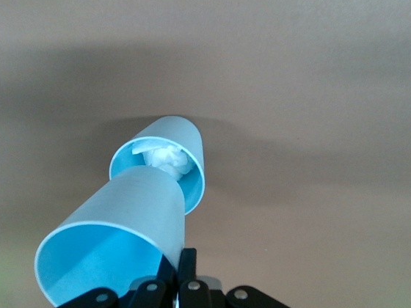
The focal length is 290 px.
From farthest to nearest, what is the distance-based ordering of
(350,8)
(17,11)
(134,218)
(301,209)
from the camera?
(301,209)
(17,11)
(350,8)
(134,218)

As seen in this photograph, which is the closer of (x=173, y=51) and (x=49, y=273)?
(x=49, y=273)

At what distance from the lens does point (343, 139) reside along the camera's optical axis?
11.10 inches

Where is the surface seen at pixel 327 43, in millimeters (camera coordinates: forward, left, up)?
(246, -104, 95)

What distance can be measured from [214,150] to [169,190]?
0.400 feet

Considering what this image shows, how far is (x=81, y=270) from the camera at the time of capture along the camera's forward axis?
17.3 centimetres

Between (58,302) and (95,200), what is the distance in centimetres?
6.0

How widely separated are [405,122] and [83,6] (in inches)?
12.34

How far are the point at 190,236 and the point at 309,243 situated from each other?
144mm

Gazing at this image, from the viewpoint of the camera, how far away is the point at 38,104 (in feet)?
0.954

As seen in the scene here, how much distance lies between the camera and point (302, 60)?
254 millimetres

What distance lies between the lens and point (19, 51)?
0.269m

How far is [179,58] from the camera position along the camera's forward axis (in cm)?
26.2

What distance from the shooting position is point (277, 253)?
352 mm

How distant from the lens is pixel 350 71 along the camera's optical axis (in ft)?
0.835

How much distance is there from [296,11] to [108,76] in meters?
0.178

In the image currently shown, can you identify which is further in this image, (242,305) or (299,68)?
(299,68)

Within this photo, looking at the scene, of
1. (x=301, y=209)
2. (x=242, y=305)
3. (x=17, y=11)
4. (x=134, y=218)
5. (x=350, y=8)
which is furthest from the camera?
(x=301, y=209)

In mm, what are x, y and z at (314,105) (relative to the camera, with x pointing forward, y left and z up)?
(270, -103, 46)

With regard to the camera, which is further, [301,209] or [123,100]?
[301,209]

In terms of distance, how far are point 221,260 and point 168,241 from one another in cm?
24.0

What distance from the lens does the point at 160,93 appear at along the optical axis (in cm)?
27.6

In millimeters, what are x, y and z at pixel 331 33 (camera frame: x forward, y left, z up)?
(243, -107, 102)
